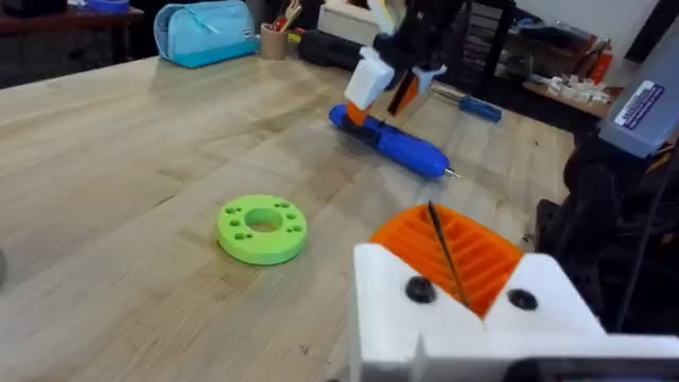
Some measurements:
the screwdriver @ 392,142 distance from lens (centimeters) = 54
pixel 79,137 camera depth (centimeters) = 45
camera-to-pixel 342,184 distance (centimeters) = 48
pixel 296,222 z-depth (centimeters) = 38
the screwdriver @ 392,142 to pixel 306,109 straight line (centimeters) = 17
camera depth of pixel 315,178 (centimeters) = 48
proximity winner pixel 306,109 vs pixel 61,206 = pixel 61,206
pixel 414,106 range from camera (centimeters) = 75
